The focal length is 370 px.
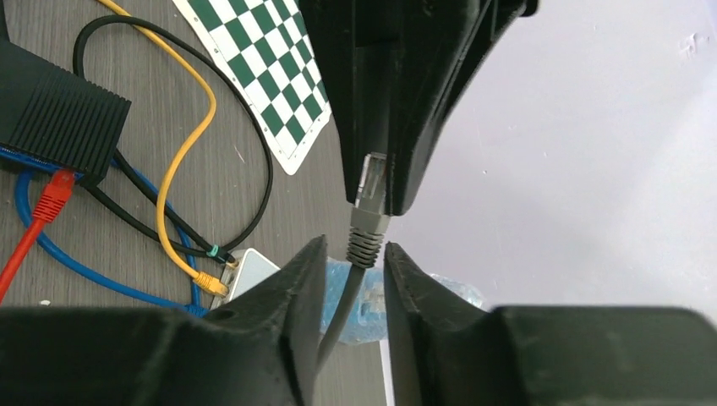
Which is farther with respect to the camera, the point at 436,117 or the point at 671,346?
the point at 436,117

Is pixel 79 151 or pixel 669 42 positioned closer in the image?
pixel 79 151

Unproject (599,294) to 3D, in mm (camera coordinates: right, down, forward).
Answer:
(364, 137, 551)

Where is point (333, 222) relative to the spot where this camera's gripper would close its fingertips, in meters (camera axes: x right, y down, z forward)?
(-0.041, 0.012, 0.452)

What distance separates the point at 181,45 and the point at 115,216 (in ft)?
0.64

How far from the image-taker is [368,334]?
1.658 feet

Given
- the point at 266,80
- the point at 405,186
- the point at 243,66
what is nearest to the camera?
the point at 405,186

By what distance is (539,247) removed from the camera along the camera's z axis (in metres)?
0.59

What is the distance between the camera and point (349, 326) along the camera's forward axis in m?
0.48

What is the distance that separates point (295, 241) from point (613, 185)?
49.1cm

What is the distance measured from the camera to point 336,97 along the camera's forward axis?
0.418 feet

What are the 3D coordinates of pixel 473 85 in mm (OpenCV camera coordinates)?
(209, -221, 676)

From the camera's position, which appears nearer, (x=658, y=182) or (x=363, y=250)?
(x=363, y=250)

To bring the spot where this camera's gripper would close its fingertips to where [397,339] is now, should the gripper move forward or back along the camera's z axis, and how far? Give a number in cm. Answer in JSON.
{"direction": "back", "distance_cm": 6.2}

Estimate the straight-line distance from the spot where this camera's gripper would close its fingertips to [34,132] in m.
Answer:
0.21

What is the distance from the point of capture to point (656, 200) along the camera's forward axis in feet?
1.76

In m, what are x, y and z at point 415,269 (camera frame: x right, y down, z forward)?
(0.016, 0.019, 0.107)

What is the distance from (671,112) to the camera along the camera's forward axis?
542 millimetres

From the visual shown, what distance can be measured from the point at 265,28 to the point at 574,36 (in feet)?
1.66

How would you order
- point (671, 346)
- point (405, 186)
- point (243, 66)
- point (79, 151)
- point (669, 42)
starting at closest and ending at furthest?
1. point (671, 346)
2. point (405, 186)
3. point (79, 151)
4. point (243, 66)
5. point (669, 42)

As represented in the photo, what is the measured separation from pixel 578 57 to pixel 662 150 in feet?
0.64

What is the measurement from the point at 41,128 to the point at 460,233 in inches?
22.77

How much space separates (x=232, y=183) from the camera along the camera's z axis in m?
0.42

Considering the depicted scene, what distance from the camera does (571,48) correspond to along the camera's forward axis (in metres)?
0.61

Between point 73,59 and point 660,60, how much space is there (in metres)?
0.74

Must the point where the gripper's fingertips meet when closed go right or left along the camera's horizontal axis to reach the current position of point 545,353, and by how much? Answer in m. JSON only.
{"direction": "right", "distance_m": 0.019}

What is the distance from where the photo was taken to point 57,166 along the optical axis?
0.23 metres
